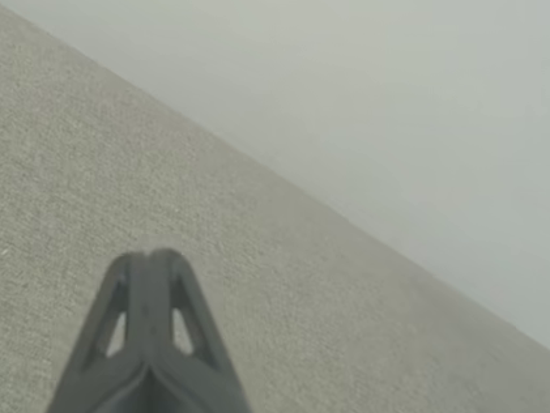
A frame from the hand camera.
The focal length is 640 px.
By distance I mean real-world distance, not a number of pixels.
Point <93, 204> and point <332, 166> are 0.468 m apart.
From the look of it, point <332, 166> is 0.738 m from the camera.
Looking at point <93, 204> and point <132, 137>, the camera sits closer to point <93, 204>.
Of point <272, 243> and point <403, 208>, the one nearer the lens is point <272, 243>.
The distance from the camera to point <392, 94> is 0.693 m.
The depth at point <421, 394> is 0.378 m.
